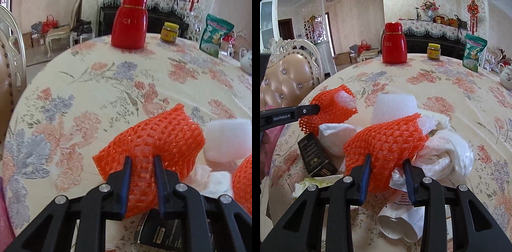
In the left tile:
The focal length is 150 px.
What's the distance from my viewpoint to the green bag at (x=215, y=35)? Tell me briefly. Looks like 57.1 cm.
What depth would a depth sensor at the camera report for the floral cloth at (x=120, y=82)? Tell me briefly. The camera is 33.3 cm from the floral cloth at (x=120, y=82).
what is distance of the yellow-lidded jar at (x=169, y=33) to the camera
Tell me briefly. The camera is 60.7 cm from the yellow-lidded jar at (x=169, y=33).
Out of the teapot at (x=250, y=60) and the surface at (x=149, y=69), which is closer in? Tell me briefly. Looks like the surface at (x=149, y=69).
The surface at (x=184, y=17) and the surface at (x=150, y=245): which is further from the camera? Tell me briefly. The surface at (x=184, y=17) is farther.
The surface at (x=240, y=62) vs the red thermos at (x=129, y=21): is the first one farther from the camera? Yes
Camera distance of the surface at (x=224, y=106)? Tell me briefly. Close to 32.3 cm.
What's farther from the viewpoint: the surface at (x=93, y=50) or the surface at (x=164, y=136)? Tell me briefly. The surface at (x=93, y=50), I'd say.
